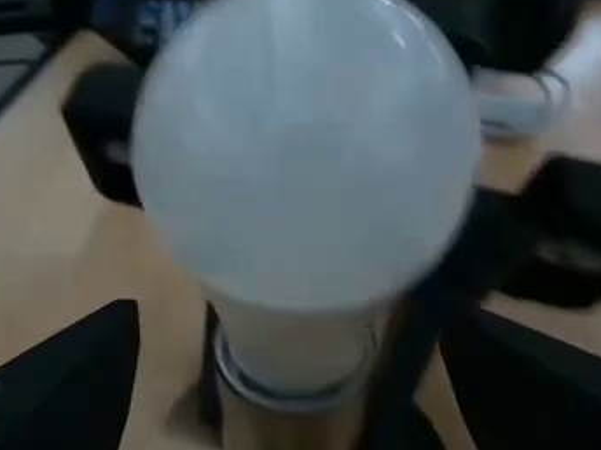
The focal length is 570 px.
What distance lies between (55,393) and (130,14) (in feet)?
1.608

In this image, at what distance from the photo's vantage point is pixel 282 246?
3.37 inches

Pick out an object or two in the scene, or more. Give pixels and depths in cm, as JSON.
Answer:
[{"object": "bulb", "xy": [308, 154], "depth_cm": 8.2}]

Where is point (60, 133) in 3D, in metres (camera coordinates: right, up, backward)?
(-0.172, 0.066, -0.389)

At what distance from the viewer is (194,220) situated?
0.284 feet

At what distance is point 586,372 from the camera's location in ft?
0.262

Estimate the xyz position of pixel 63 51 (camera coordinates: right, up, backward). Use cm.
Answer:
(-22.6, 16.6, -51.9)

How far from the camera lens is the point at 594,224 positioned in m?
0.175

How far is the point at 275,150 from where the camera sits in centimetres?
8.1

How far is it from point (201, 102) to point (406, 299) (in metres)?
0.109

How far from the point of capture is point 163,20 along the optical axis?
0.494 metres

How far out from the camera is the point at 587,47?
1.561 ft

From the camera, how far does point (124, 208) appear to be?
0.316m

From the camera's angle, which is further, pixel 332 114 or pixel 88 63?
pixel 88 63

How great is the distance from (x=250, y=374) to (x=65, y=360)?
2.20 inches

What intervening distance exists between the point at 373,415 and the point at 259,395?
4.9 cm

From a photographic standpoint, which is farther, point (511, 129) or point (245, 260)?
point (511, 129)
